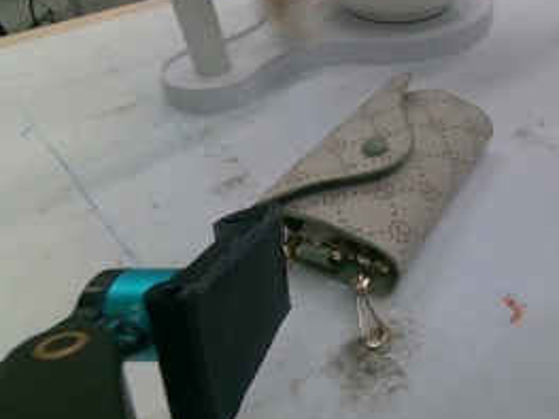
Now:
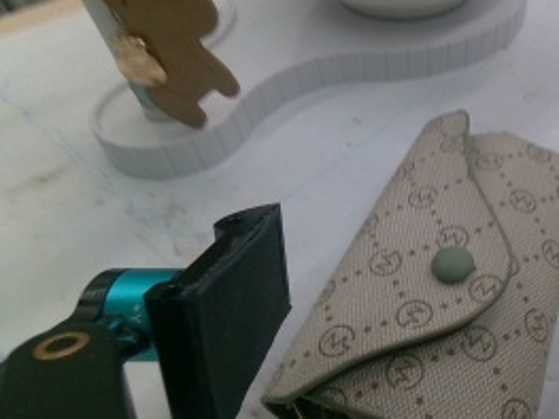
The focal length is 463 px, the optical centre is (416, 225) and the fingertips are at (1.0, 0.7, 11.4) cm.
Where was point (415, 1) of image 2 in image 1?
[401, 8]
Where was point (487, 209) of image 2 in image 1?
[406, 122]
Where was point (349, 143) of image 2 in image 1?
[336, 101]
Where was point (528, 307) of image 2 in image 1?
[422, 179]
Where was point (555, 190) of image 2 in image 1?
[463, 123]
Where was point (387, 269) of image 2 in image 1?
[336, 149]
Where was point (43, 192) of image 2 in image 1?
[121, 116]
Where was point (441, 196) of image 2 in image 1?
[379, 115]
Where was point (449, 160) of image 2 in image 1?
[390, 97]
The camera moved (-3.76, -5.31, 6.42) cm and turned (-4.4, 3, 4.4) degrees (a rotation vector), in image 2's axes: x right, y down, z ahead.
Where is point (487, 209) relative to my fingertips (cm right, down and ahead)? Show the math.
In image 1: (406, 122)
Lens distortion: small
With the camera's turn undone = (406, 122) rotated by (4.4, -3, -4.4) degrees = (372, 86)
Parallax in y = 86 - 209 = -123 px
Pixels from centre = 86 - 225 = -139 px
Depth = (focal length * move down - pixels from centre * move ahead) / parallax = (463 * (-5.31) - (-139) * 6.42) / (-123) = (-2458.53 - (-892.38)) / (-123) = -1566.15 / (-123) = 12.7 cm
Right of the camera = (x - centre x) * depth / focal length = (487 - 416) * 12.7 / 463 = 1.9 cm
Down from the camera = (y - centre y) * depth / focal length = (209 - 225) * 12.7 / 463 = -0.4 cm
From the fingertips = (right, down, depth) - fingertips = (1.9, -0.4, 12.7) - (1.0, 0.7, 11.4) = (0.9, -1.1, 1.3) cm
If I closed now, would that point be between the fingertips? no
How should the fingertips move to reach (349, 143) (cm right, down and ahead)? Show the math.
In image 1: (336, 101)
Lens distortion: small
With the camera's turn undone = (336, 101) rotated by (4.4, -3, -4.4) degrees = (298, 68)
Parallax in y = 68 - 143 = -75 px
Pixels from centre = 68 - 225 = -157 px
Depth = (focal length * move down - pixels from centre * move ahead) / parallax = (463 * (-5.31) - (-157) * 6.42) / (-75) = (-2458.53 - (-1007.94)) / (-75) = -1450.59 / (-75) = 19.3 cm
Right of the camera = (x - centre x) * depth / focal length = (349 - 416) * 19.3 / 463 = -2.8 cm
Down from the camera = (y - centre y) * depth / focal length = (143 - 225) * 19.3 / 463 = -3.4 cm
From the fingertips = (right, down, depth) - fingertips = (-2.8, -3.4, 19.3) - (1.0, 0.7, 11.4) = (-3.8, -4.1, 7.9) cm
If I closed now, would that point be between the fingertips? no
